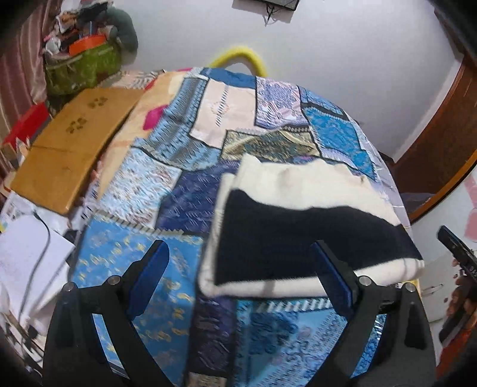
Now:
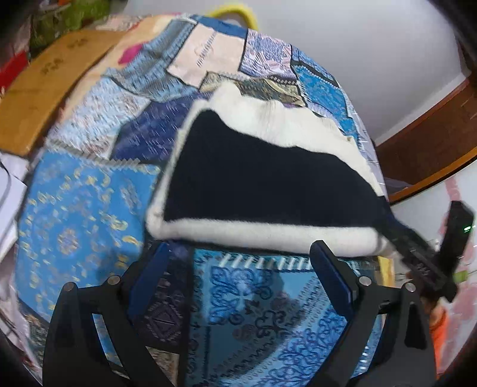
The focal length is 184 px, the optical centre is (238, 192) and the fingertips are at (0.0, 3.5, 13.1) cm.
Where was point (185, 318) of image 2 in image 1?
[231, 351]
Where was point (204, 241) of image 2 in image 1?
[245, 296]
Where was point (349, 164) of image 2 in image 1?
[361, 208]
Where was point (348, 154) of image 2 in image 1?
[361, 198]
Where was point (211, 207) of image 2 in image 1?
[249, 270]
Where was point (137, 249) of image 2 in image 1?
[190, 303]
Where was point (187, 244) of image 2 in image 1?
[232, 298]
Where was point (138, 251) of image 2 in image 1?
[191, 304]
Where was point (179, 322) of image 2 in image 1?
[227, 354]
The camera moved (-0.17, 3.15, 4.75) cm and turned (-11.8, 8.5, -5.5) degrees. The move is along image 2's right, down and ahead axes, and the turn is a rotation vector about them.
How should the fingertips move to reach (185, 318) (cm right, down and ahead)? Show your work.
Match in image 1: (231, 351)
Lens distortion: too large to triangulate
Depth by eye ~ 11.5 cm
Right of the camera ~ -4.2 cm
Down from the camera ~ 10.0 cm
Offset = (right, down, depth) - fingertips = (-4.2, 10.0, 11.5) - (0.0, 3.5, 13.1) = (-4.2, 6.5, -1.6) cm
Between the fingers? no
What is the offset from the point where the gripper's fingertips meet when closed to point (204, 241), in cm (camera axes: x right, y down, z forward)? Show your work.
Match in image 1: (245, 296)
Lens distortion: too large to triangulate
Depth by eye ~ 14.1 cm
Right of the camera ~ -2.7 cm
Down from the camera ~ 3.9 cm
Offset = (right, down, depth) - fingertips = (-2.7, 3.9, 14.1) - (0.0, 3.5, 13.1) = (-2.7, 0.4, 1.0) cm
Between the fingers? maybe
